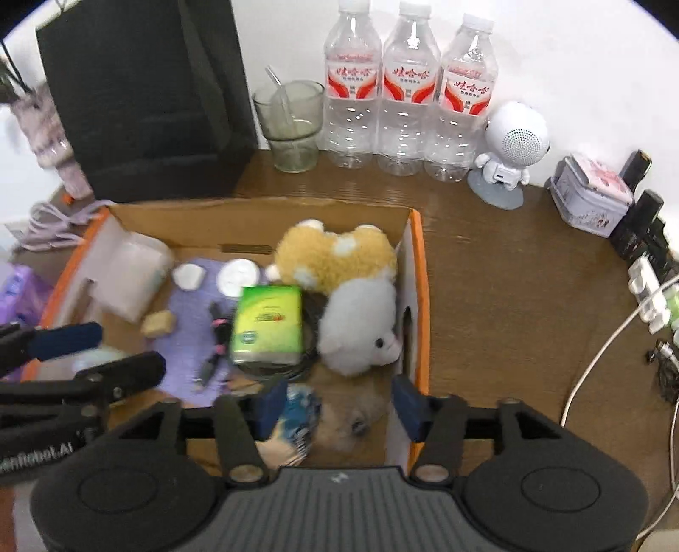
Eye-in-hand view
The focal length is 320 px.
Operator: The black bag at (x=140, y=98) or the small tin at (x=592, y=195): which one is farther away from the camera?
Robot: The small tin sits farther back.
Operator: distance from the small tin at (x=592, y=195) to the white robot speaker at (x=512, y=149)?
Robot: My estimate is 13.8 centimeters.
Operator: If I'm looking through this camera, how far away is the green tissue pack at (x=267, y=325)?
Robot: Around 22.8 centimeters.
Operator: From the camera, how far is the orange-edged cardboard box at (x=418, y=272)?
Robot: The orange-edged cardboard box at (x=418, y=272) sits about 22.0 centimeters away.
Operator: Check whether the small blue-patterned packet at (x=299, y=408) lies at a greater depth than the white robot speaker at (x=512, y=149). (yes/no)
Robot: No
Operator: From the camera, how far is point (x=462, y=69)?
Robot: 24.4 centimeters or so.
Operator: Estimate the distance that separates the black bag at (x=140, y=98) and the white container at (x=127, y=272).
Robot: Somewhere around 19.9 centimeters.
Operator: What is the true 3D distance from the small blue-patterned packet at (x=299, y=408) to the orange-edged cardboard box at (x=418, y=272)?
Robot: Just about 12.8 centimeters.
